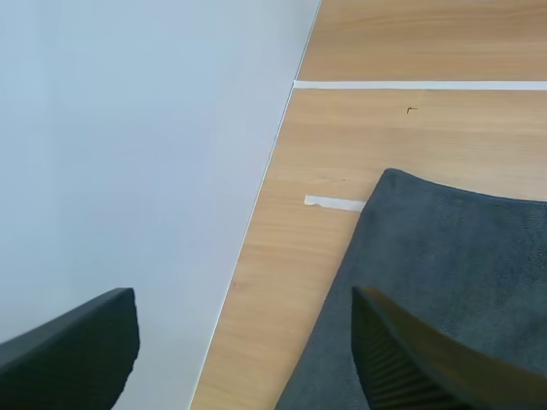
> Find the distance between pixel (245, 202) and pixel (279, 172). (Unit: inches)
Around 2.3 inches.
> Identify whichever of pixel (33, 296) and pixel (365, 201) lies farther from the camera.
Pixel (365, 201).
> how much further is pixel (389, 68) than pixel (314, 333) from the cam
(Unit: inches)
Around 4.4 inches.
